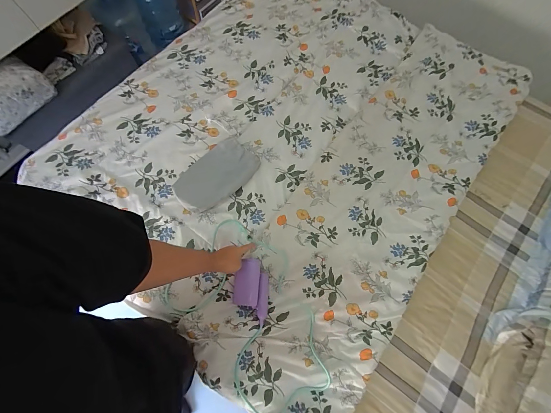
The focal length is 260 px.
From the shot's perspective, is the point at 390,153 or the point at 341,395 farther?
the point at 390,153

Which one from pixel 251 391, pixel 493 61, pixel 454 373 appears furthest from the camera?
pixel 493 61

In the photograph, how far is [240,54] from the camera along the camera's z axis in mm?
1057

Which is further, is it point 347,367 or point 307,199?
point 307,199

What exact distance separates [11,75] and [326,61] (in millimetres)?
1273

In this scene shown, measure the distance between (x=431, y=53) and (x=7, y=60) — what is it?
5.576 ft

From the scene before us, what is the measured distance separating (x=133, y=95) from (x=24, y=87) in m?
0.525

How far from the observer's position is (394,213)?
2.929ft

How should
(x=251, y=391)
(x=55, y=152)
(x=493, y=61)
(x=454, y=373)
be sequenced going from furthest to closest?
1. (x=493, y=61)
2. (x=55, y=152)
3. (x=454, y=373)
4. (x=251, y=391)

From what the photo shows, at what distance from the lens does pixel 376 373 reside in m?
0.770

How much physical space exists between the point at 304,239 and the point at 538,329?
69.0 cm

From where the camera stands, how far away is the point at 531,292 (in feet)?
2.717

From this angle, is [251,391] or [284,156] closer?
[251,391]

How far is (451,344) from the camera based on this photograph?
0.808 m

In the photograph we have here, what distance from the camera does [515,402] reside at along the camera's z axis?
25.72 inches

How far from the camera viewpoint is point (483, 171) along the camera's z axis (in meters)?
0.967

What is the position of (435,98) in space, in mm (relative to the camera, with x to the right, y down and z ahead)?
(618, -416, 1007)

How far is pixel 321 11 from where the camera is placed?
1.117m

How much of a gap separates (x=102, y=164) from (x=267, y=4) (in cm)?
94.6

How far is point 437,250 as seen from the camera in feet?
2.901

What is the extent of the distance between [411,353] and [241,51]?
1.242m

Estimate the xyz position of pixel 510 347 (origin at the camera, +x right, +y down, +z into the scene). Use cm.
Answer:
(69.4, 41.7, 77.0)

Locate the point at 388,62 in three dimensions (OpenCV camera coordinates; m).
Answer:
(0.461, -0.588, 1.059)
